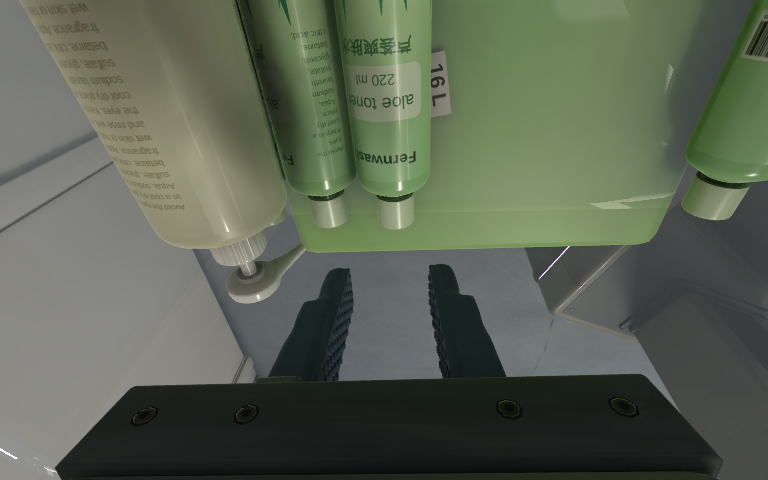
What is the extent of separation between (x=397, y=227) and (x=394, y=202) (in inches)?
0.77

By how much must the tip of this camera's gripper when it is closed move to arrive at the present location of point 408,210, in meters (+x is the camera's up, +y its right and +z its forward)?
(0.041, 0.013, 0.064)

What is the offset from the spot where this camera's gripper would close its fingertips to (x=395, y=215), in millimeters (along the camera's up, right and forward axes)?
(37, 4, 62)

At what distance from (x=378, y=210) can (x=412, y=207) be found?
2.3 cm

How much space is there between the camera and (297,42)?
0.160 m

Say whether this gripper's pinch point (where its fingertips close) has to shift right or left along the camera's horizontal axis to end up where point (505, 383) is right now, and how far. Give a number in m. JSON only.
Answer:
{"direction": "right", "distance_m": 0.022}

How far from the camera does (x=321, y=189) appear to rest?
0.207m

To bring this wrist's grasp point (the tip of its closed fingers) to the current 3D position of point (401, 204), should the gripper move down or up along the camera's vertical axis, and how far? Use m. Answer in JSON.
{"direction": "up", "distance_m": 0.044}

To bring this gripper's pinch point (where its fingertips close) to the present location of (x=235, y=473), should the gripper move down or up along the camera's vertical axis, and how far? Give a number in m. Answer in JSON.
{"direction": "down", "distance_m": 0.018}

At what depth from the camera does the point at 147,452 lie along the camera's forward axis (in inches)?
2.40

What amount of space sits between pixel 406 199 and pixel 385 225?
0.080ft

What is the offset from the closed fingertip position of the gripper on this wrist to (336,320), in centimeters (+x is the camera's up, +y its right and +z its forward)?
(-0.8, -2.0, -3.9)

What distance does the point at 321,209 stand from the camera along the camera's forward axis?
228 millimetres

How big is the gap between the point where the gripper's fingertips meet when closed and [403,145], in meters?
0.076

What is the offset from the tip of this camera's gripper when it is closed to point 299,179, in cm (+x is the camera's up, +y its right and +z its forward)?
(5.7, -5.3, 4.2)

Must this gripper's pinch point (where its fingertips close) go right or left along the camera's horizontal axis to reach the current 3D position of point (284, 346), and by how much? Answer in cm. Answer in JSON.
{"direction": "left", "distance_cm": 3.4}

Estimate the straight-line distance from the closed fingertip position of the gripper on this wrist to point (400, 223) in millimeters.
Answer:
74

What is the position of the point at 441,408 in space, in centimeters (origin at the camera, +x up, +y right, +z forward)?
(-3.2, 1.1, 6.6)

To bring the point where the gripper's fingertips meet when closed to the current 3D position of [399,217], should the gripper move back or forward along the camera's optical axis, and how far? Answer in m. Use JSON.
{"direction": "forward", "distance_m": 0.063}

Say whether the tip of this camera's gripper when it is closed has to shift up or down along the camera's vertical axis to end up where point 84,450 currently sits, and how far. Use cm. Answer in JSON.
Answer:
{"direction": "down", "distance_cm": 1.7}
